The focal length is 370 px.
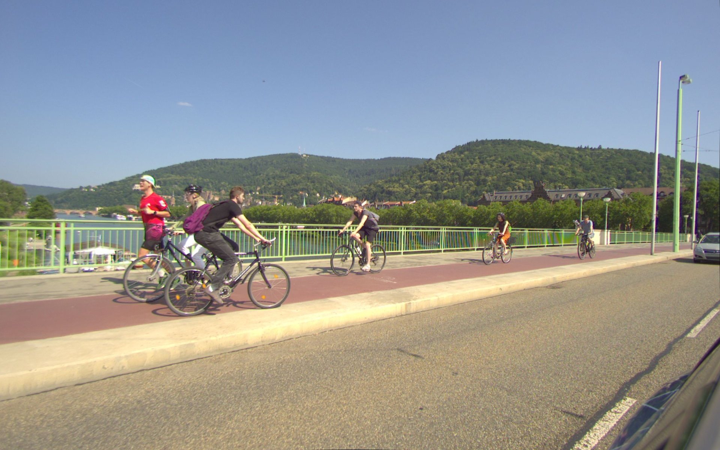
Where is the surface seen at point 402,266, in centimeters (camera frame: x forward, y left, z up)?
(1051, -134, -124)

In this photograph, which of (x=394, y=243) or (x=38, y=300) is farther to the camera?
(x=394, y=243)

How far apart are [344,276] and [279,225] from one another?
3.09 m

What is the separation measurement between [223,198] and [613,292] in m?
8.76

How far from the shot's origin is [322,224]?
37.5 ft

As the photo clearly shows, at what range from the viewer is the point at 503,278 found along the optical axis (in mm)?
9095

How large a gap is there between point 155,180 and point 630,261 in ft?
54.1

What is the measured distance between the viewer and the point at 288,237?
1066 centimetres

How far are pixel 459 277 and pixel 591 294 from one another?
285 centimetres

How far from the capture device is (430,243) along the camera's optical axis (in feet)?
48.4

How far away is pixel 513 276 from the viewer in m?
9.57

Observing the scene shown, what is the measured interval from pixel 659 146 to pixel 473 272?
16891 millimetres

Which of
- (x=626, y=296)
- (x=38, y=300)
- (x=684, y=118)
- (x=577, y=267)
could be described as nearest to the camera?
(x=38, y=300)

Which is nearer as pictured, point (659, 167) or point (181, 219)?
point (181, 219)

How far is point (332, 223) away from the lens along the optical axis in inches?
460

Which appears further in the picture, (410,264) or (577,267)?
(577,267)

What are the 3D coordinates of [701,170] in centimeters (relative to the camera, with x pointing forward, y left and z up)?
(2718, -2530, 355)

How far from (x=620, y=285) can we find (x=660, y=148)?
14.2 metres

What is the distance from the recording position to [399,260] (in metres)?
11.7

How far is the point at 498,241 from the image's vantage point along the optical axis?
40.8 feet

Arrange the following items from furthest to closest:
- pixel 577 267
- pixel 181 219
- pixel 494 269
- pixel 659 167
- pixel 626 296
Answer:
pixel 659 167 → pixel 577 267 → pixel 494 269 → pixel 626 296 → pixel 181 219

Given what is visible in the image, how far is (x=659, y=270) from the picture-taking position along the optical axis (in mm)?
13510

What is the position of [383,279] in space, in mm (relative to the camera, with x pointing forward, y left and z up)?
(8141, -619, -1245)
